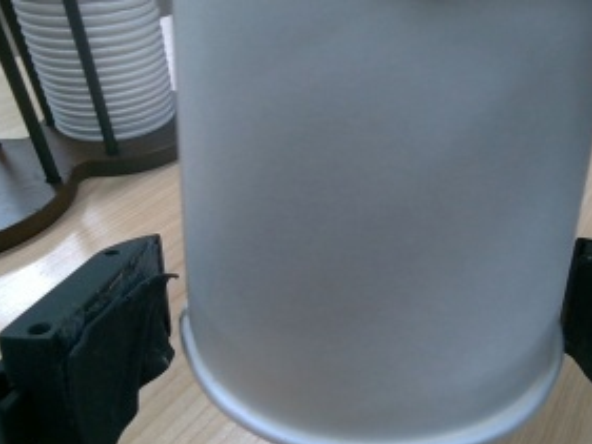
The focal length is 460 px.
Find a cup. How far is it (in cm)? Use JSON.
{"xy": [376, 190], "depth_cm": 5.4}
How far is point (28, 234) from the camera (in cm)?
22.6
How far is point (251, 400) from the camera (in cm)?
7.3
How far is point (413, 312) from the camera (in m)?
0.060
